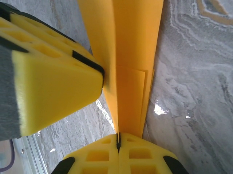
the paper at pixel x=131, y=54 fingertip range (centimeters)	6
